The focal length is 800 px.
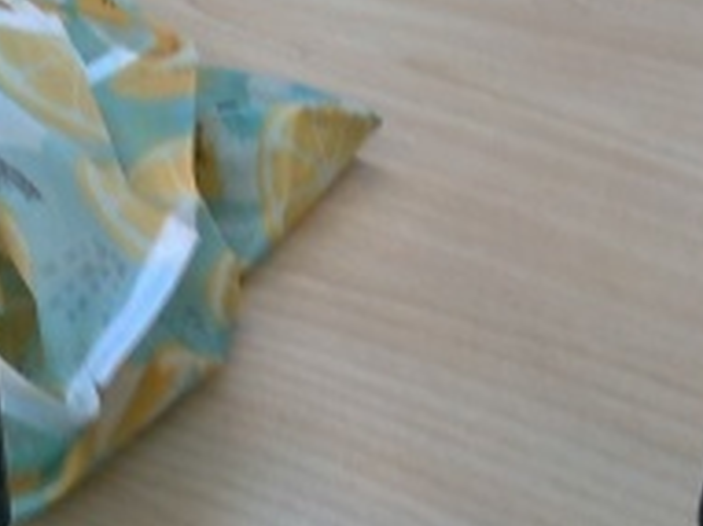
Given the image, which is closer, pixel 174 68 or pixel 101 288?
pixel 101 288

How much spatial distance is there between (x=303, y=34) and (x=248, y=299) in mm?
124

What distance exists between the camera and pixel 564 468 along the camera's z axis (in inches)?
7.26

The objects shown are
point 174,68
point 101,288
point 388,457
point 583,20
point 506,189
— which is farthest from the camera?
point 583,20

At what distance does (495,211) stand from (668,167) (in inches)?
2.26

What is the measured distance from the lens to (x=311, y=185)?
0.738 feet

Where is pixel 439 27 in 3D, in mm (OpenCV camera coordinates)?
(31, -85, 302)

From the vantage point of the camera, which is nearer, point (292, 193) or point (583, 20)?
point (292, 193)

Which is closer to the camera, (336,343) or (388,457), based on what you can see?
(388,457)

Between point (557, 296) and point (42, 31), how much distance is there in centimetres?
14.4

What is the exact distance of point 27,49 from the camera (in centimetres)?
17.1

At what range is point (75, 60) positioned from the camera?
0.18 metres

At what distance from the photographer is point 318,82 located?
0.28 m

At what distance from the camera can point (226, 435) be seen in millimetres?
187

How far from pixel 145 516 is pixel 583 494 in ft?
0.32

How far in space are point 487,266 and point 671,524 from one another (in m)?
0.08

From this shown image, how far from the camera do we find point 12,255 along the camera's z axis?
140 mm

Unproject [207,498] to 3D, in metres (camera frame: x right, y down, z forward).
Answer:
(-0.033, 0.054, 0.176)

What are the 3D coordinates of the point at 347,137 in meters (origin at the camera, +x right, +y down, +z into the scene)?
(-0.002, -0.035, 0.228)

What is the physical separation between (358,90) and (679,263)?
0.380 feet

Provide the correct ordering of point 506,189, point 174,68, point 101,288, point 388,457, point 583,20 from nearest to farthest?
point 101,288, point 388,457, point 174,68, point 506,189, point 583,20

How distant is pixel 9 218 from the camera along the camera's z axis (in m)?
0.14

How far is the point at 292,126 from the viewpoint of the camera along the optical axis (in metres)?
0.22
